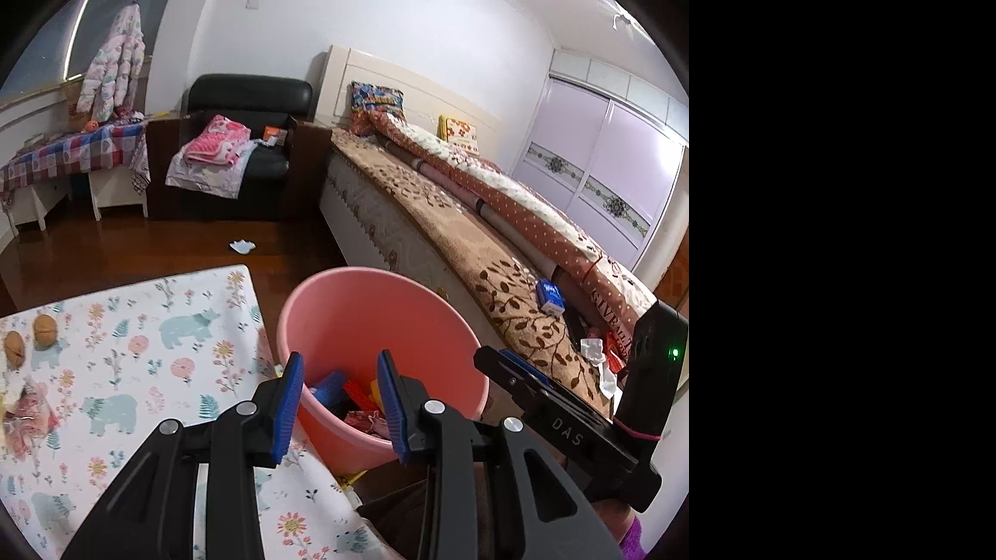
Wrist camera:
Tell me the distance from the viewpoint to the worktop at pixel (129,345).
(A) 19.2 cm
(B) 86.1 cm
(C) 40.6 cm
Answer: (A)
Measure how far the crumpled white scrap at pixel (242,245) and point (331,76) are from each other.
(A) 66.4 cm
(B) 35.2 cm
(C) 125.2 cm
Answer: (C)
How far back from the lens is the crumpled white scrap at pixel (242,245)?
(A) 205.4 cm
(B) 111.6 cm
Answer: (B)
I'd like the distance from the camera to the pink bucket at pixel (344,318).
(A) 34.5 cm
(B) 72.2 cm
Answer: (A)
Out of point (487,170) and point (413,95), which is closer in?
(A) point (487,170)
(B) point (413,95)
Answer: (A)
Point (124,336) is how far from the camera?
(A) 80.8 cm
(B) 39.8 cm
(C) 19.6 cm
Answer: (C)
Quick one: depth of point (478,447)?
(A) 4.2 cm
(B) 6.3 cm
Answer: (B)
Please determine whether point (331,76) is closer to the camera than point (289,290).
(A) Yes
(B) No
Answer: (B)
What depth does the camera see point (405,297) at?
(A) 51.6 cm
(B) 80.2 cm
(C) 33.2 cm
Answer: (C)
